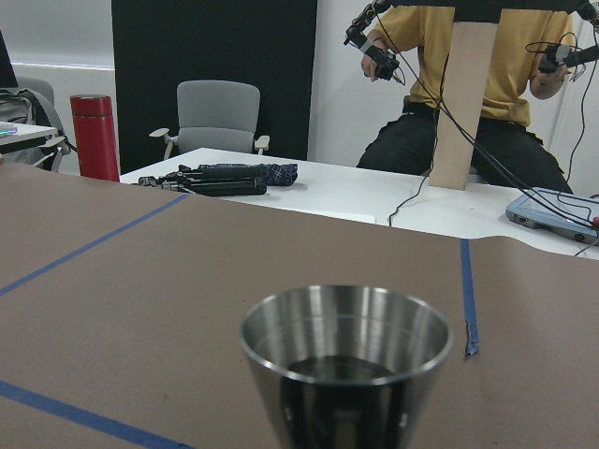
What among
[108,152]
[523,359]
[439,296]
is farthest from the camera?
[108,152]

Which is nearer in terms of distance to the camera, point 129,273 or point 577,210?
point 129,273

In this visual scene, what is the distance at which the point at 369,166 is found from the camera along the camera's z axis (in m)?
1.328

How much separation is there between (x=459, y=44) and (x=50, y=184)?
90.9cm

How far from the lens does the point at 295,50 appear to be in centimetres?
222.8

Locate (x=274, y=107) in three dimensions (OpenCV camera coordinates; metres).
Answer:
(-0.136, -0.647, 2.347)

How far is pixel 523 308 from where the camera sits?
1.354ft

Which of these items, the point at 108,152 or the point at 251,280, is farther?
the point at 108,152

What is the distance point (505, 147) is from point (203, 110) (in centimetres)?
154.9

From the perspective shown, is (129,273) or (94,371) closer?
(94,371)

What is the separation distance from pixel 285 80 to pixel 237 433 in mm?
2214

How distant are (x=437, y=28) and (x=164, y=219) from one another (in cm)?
126.2

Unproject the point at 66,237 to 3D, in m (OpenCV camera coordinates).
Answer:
(-0.273, 0.012, 0.509)

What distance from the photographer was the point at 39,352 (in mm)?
323

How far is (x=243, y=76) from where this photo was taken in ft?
7.625

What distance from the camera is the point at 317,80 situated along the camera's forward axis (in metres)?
2.355

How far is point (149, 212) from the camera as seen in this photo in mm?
592

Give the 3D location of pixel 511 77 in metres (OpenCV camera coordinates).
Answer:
(0.684, -0.485, 1.405)

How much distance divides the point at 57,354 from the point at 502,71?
4.875 ft

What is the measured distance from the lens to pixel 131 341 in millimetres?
339

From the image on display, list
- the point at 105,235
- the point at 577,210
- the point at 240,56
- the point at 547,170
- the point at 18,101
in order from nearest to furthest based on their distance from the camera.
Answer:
the point at 105,235 < the point at 577,210 < the point at 547,170 < the point at 18,101 < the point at 240,56

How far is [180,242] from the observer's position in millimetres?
510

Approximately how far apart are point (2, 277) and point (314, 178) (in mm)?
827
